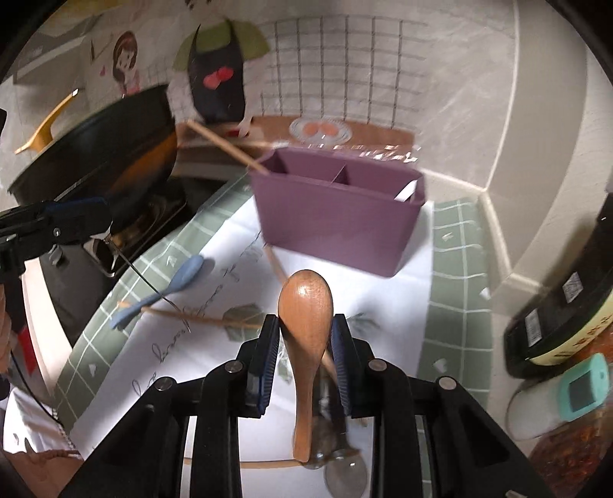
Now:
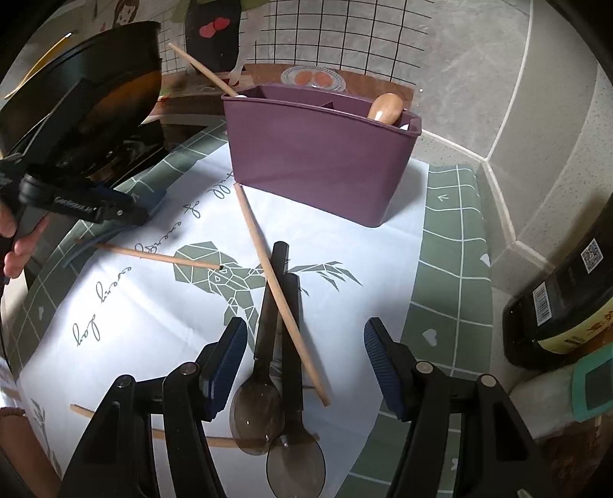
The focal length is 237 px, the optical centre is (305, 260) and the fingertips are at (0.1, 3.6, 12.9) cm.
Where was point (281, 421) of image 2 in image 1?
[333, 442]
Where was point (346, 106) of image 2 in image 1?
[359, 175]
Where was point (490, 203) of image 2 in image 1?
[490, 234]
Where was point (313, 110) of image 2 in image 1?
[334, 188]
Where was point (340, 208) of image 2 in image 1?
[360, 262]
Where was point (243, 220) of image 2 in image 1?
[278, 282]
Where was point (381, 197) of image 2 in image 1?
[395, 254]
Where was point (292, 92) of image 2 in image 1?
[310, 160]
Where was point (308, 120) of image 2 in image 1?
[330, 197]
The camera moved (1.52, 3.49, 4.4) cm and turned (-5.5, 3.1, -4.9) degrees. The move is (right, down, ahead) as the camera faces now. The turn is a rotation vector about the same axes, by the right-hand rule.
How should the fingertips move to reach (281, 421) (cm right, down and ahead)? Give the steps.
In image 1: (333, 442)
Lens distortion: too large to triangulate
Depth ≈ 11.6 cm
Right of the camera ≈ -1.4 cm
Down from the camera ≈ 9.6 cm
Offset = (right, down, depth) - fingertips = (-1.4, 9.6, 11.6) - (0.1, 3.6, 12.9) = (-1.5, 6.0, -1.3) cm
Between the fingers? no
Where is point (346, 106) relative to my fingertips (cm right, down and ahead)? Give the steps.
In image 1: (359, 175)
Lens distortion: too large to triangulate
Depth ≈ 20.9 cm
Right of the camera ≈ 4.3 cm
Down from the camera ≈ -16.2 cm
Offset = (right, down, depth) - fingertips = (4.3, -16.2, 20.9) - (0.1, 3.6, 12.9) = (4.2, -19.8, 8.0) cm
Between the fingers? no
